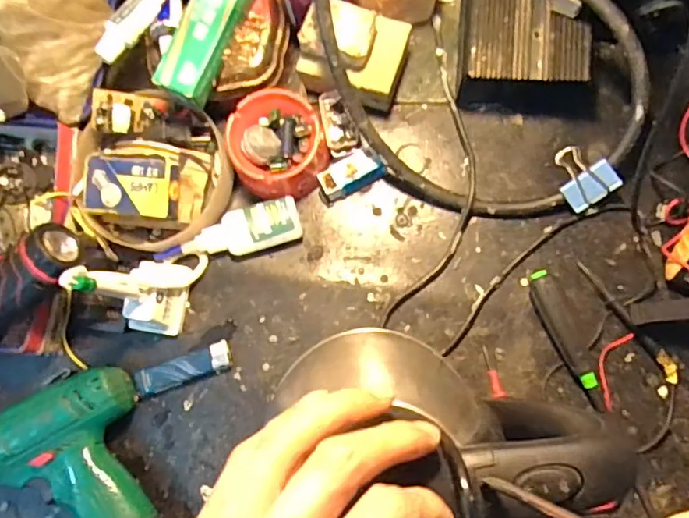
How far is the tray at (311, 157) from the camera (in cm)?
47.8
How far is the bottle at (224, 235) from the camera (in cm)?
48.0
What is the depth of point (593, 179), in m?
0.454
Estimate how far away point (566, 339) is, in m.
0.440
